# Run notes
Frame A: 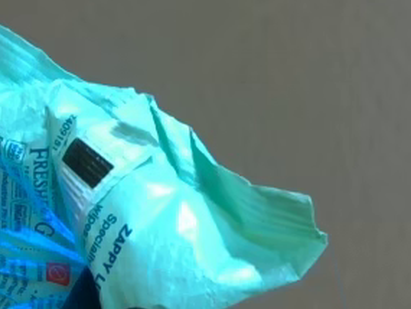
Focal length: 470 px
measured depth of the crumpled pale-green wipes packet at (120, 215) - 3 inches
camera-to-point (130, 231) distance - 3 inches
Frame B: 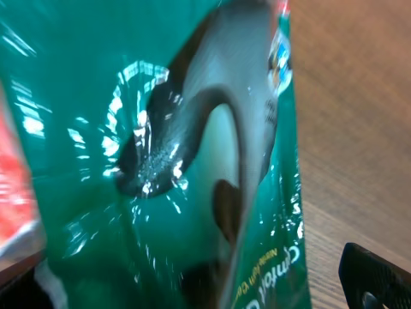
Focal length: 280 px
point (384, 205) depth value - 8 inches
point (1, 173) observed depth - 4 inches
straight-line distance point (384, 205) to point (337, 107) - 3 inches
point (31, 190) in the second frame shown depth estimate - 4 inches
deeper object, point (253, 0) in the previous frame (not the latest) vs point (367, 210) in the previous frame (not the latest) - Point (367, 210) in the previous frame (not the latest)
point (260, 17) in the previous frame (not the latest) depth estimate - 7 inches
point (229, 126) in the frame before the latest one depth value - 7 inches
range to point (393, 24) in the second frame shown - 7 inches
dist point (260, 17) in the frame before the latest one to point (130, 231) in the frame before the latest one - 5 inches
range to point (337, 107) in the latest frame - 7 inches
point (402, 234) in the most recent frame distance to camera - 8 inches
